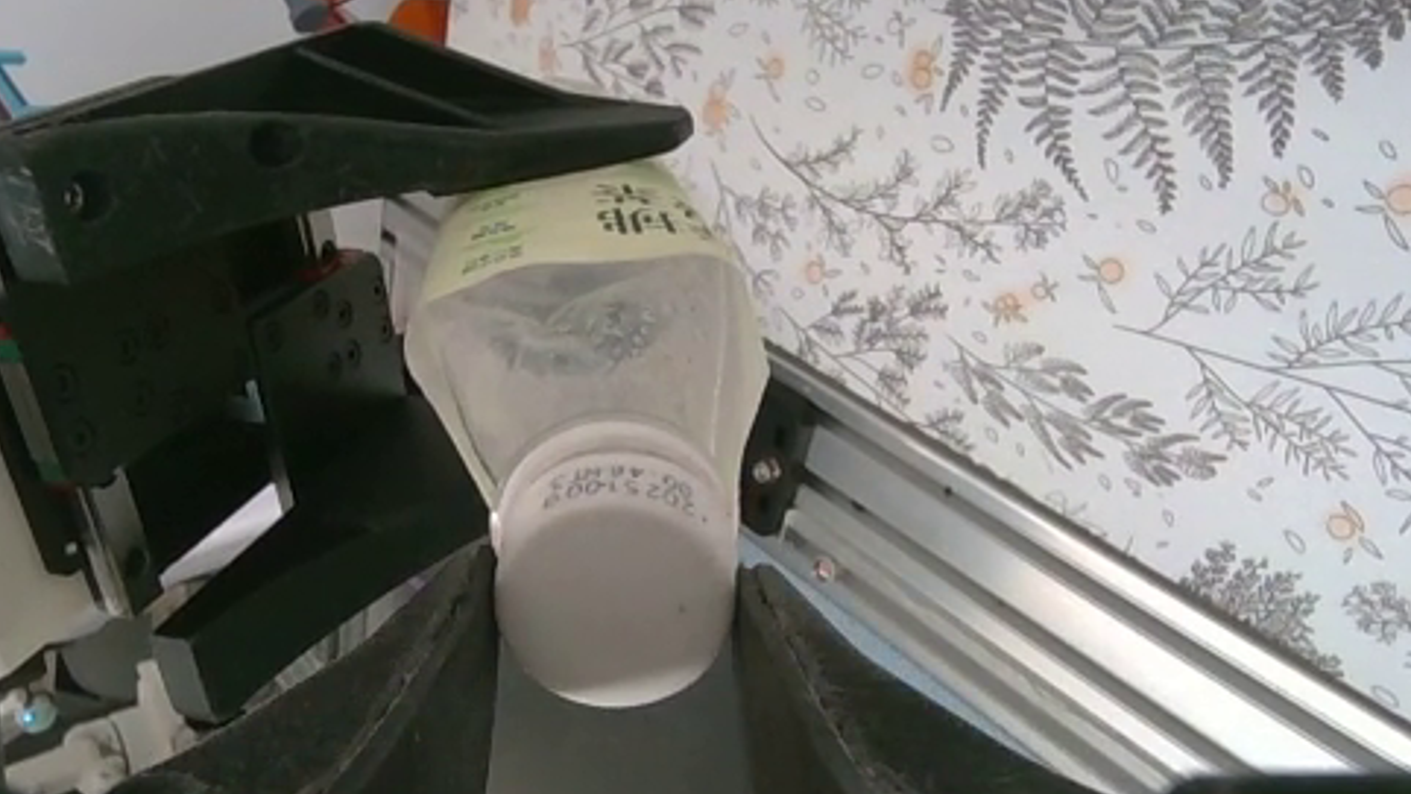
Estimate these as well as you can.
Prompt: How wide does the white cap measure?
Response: 2.8 cm

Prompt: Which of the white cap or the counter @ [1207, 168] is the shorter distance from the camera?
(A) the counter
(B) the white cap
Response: B

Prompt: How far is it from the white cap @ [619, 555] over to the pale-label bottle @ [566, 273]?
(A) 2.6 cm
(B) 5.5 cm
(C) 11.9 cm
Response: B

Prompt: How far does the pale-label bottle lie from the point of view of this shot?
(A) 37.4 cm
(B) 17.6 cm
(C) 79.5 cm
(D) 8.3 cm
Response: B

